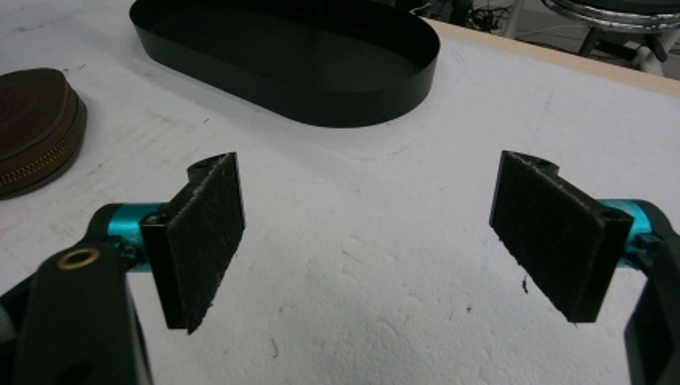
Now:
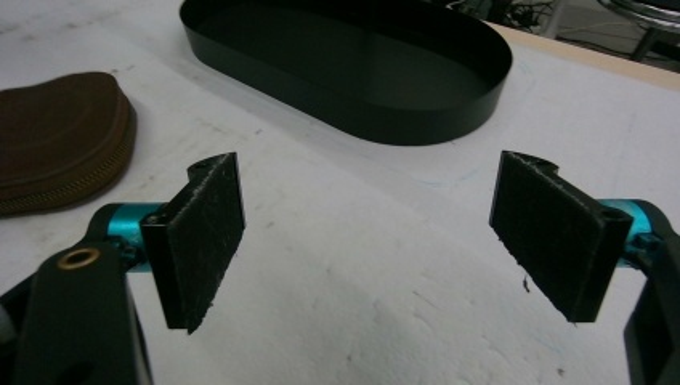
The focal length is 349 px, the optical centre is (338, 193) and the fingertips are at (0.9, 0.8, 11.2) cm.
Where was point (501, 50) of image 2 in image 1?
[431, 39]
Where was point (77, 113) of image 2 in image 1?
[23, 105]
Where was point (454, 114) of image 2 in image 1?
[385, 96]
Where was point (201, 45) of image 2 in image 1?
[154, 44]
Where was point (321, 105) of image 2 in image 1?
[265, 93]
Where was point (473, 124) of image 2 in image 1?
[407, 106]
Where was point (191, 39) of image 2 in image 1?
[143, 39]
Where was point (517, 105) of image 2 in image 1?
[448, 88]
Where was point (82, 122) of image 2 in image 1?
[28, 113]
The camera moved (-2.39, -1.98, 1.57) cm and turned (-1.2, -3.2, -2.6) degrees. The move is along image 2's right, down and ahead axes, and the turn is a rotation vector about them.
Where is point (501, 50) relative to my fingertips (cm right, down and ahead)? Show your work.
Same point in image 1: (431, 39)
Lens distortion: small
With the camera's turn undone = (431, 39) rotated by (1.2, 3.2, 2.6) degrees = (461, 32)
Disparity in x = 461 - 501 = -40 px
Pixels from centre = 461 - 338 = 123 px
Depth = (focal length * move right - pixels from centre * move ahead) / disparity = (349 * (-2.39) - 123 * 1.57) / (-40) = (-834.11 - 193.11) / (-40) = -1027.22 / (-40) = 25.7 cm
Right of the camera = (x - centre x) * depth / focal length = (501 - 338) * 25.7 / 349 = 12.0 cm
Down from the camera = (y - centre y) * depth / focal length = (50 - 193) * 25.7 / 349 = -10.5 cm
From the fingertips = (right, down, depth) - fingertips = (12.0, -10.5, 25.7) - (0.9, 0.8, 11.2) = (11.1, -11.3, 14.5) cm
Between the fingers? no
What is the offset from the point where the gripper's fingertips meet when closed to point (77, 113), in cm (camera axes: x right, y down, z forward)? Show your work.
Same point in image 1: (23, 105)
Lens distortion: small
With the camera's turn undone = (23, 105) rotated by (1.2, 3.2, 2.6) degrees = (59, 88)
Disparity in y = 88 - 113 = -25 px
Pixels from centre = 88 - 193 = -105 px
Depth = (focal length * move down - pixels from centre * move ahead) / disparity = (349 * (-1.98) - (-105) * 1.57) / (-25) = (-691.02 - (-164.85)) / (-25) = -526.17 / (-25) = 21.0 cm
Right of the camera ≈ -15.9 cm
Down from the camera ≈ -4.9 cm
From the fingertips = (right, down, depth) - fingertips = (-15.9, -4.9, 21.0) - (0.9, 0.8, 11.2) = (-16.8, -5.7, 9.8) cm
Between the fingers? no
